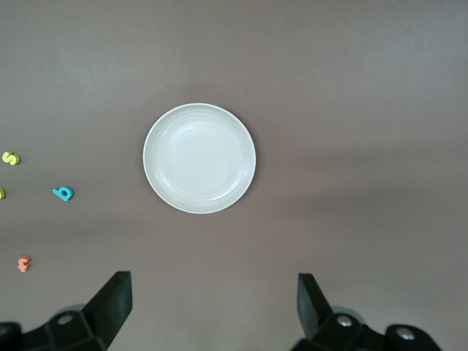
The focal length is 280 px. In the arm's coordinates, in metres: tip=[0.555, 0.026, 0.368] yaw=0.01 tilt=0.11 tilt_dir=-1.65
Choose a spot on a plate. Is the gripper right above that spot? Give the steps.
Plate: at (199, 150)
Where the gripper would land: (229, 164)
Error right in the image ≈ -0.055 m
Error up in the image ≈ 0.027 m
Image right, in the arm's axes = (cos(yaw), sin(yaw)) = (cos(0.01), sin(0.01)) = (1.000, 0.010)
Image up, in the arm's axes = (-sin(yaw), cos(yaw)) = (-0.010, 1.000)
Move = error right · image right + error up · image up = -0.055 · (1.000, 0.010) + 0.027 · (-0.010, 1.000) = (-0.055, 0.026) m
Goal = tip + move = (0.555, 0.026) + (-0.055, 0.026) = (0.500, 0.052) m
Distance to move = √((-0.055)² + 0.026²) = 0.061 m
Lined up (within 0.02 m)? 0.061 ≥ 0.02, so no
